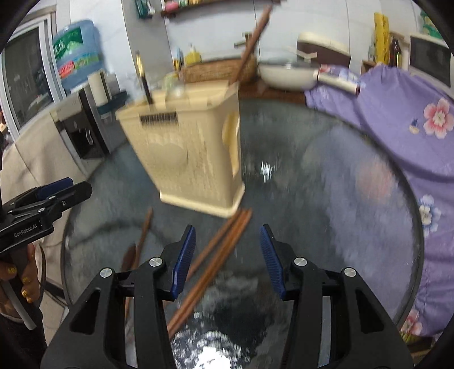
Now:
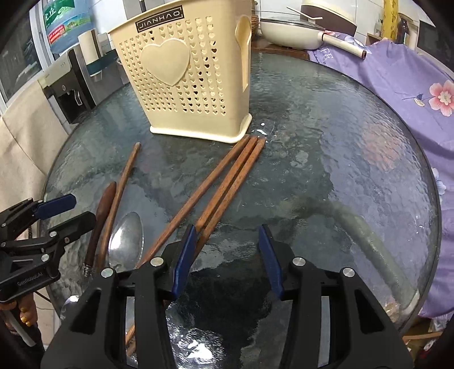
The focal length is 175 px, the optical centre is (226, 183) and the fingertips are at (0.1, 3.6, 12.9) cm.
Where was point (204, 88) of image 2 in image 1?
[200, 175]
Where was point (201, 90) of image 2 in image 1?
[198, 177]
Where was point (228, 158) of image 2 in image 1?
[223, 231]
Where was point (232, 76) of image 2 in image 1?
[222, 168]
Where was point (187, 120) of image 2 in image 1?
[189, 195]
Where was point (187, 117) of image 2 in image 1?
[189, 193]
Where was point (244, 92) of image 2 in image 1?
[235, 176]
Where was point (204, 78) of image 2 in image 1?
[199, 169]
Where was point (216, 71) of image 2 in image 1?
[208, 164]
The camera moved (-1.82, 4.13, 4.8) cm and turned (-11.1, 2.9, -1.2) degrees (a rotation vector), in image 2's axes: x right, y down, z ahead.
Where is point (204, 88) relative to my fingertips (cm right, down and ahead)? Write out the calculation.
In image 1: (200, 175)
Lens distortion: too large to triangulate
Estimated depth ≈ 14.6 cm
Right of the camera ≈ -2.1 cm
Down from the camera ≈ -8.9 cm
Offset = (right, down, depth) − fingertips = (-2.1, -8.9, 14.6) − (0.1, 3.6, 12.9) = (-2.2, -12.5, 1.7) cm
Would closing now pinch that exact spot? no
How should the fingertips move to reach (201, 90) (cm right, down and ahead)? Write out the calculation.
In image 1: (198, 177)
Lens distortion: too large to triangulate
Estimated depth ≈ 14.9 cm
Right of the camera ≈ -2.4 cm
Down from the camera ≈ -8.8 cm
Offset = (right, down, depth) − fingertips = (-2.4, -8.8, 14.9) − (0.1, 3.6, 12.9) = (-2.5, -12.4, 2.0) cm
Would closing now pinch that exact spot? no
